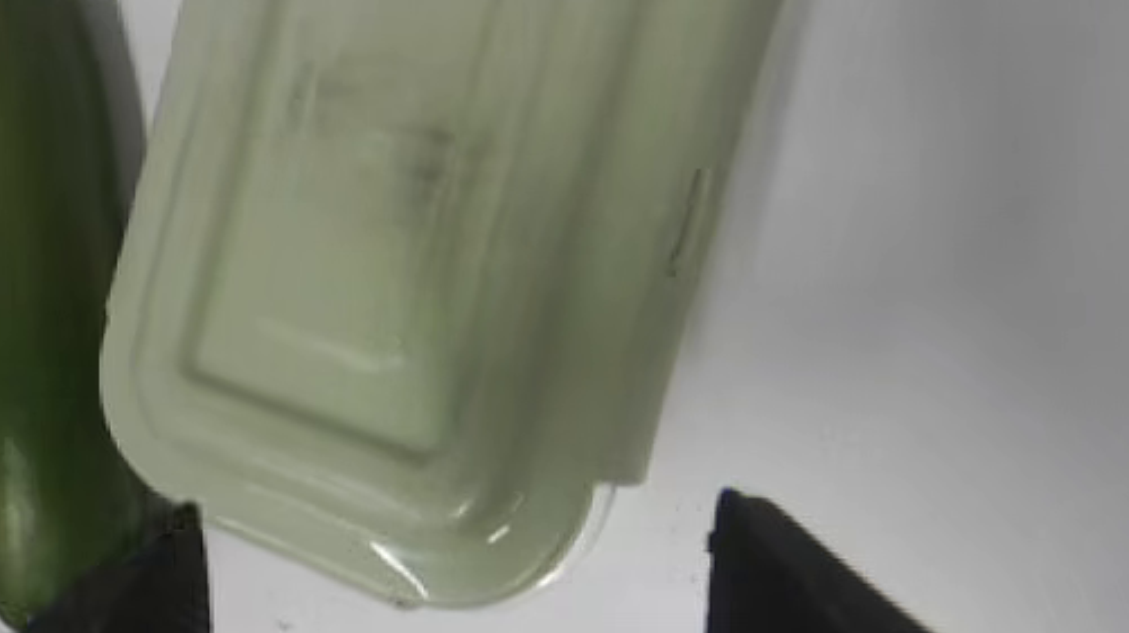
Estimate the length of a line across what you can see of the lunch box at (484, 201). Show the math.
Real span ≈ 10.7 cm
Endpoints: (156, 120), (708, 256)
Span in pixels = √((708 - 156)² + (256 - 120)²) = 569 px
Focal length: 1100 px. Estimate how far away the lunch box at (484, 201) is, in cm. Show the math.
Distance from the camera = focal length · real span / span in pixels = 1100 · 10.7 / 569 = 20.7 cm
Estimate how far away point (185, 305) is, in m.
0.206
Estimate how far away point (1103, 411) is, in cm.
19.9
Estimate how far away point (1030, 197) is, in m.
0.205
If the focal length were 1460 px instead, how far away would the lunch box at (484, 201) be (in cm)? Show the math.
Distance from the camera = focal length · real span / span in pixels = 1460 · 10.7 / 569 = 27.5 cm
